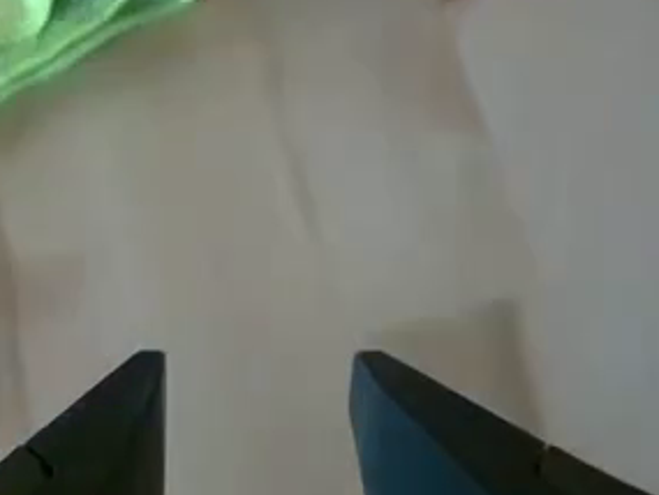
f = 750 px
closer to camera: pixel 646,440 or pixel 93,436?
pixel 93,436
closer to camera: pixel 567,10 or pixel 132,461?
pixel 132,461
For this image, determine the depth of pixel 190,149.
roughly 0.183 m
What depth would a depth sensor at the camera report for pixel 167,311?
roughly 0.174 m
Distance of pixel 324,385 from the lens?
roughly 0.165 m
